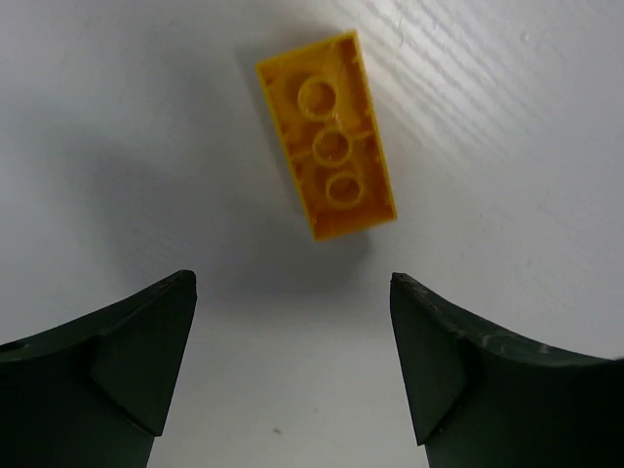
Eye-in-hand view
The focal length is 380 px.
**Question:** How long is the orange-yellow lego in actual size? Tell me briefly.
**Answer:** 0.066 m, roughly.

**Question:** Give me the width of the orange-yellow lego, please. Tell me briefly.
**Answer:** Roughly 0.032 m.

